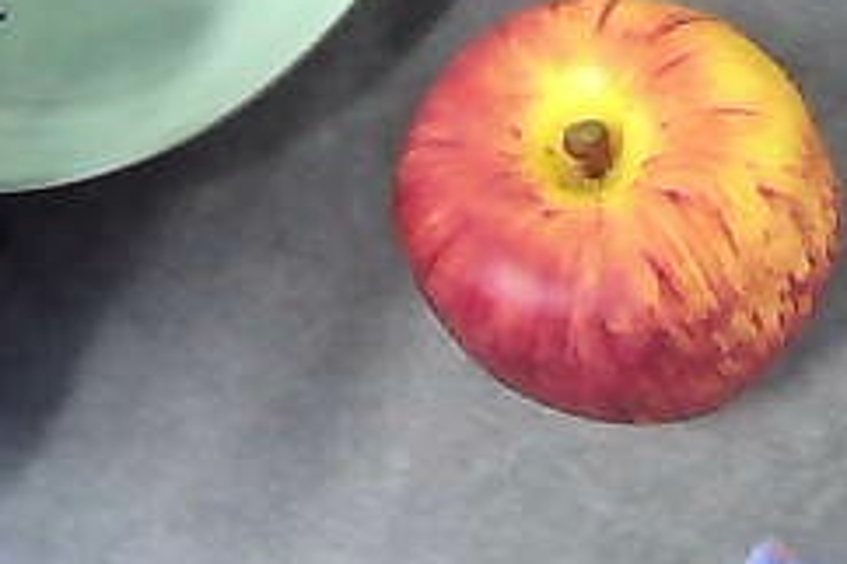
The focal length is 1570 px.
**Question:** Range to the blocky red apple?
**Answer:** 24.9 centimeters

**Question:** How wide do my fingers need to spread to hold the blocky red apple?
**Answer:** 7.2 centimeters

